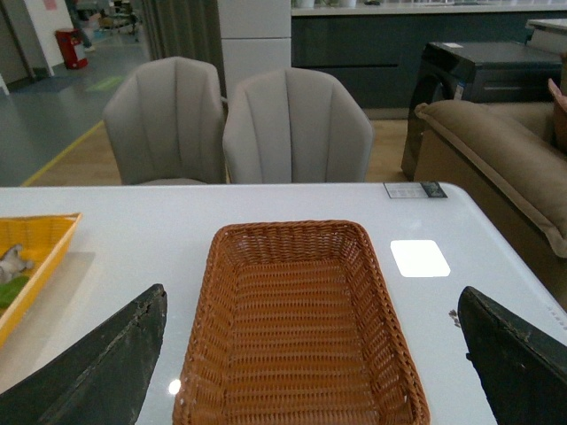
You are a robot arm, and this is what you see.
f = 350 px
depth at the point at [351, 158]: 108.9 cm.
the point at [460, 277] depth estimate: 58.9 cm.
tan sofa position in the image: [496, 155]
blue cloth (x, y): No blue cloth in view.
